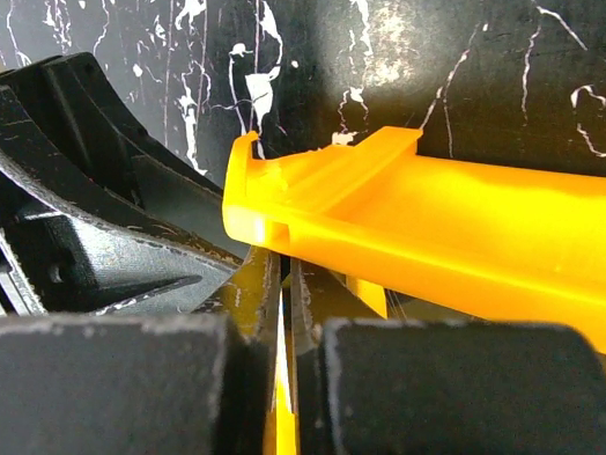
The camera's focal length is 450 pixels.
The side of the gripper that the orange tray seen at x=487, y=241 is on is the right.
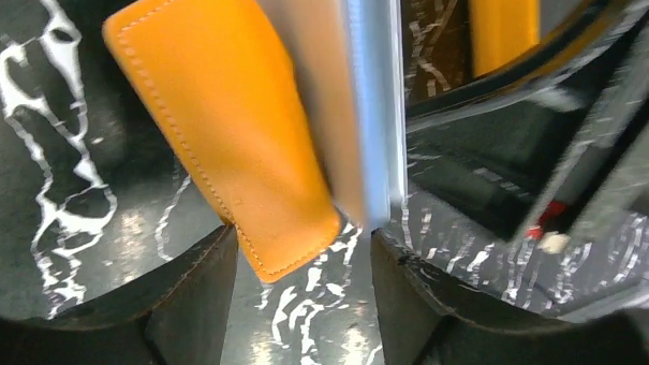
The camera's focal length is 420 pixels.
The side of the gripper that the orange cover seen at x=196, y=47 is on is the left.
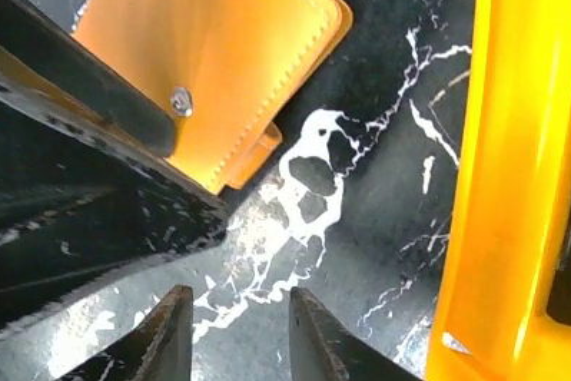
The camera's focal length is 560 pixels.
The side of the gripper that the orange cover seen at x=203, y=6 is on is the left.
